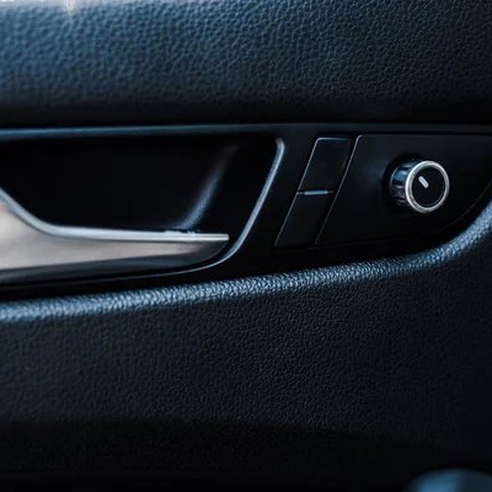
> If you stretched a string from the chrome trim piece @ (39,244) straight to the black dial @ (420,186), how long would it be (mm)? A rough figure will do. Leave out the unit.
155
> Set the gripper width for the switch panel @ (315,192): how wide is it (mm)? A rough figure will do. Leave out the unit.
14
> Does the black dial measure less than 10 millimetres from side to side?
No
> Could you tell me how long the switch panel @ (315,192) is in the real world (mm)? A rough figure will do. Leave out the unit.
48
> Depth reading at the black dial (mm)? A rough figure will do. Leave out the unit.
526
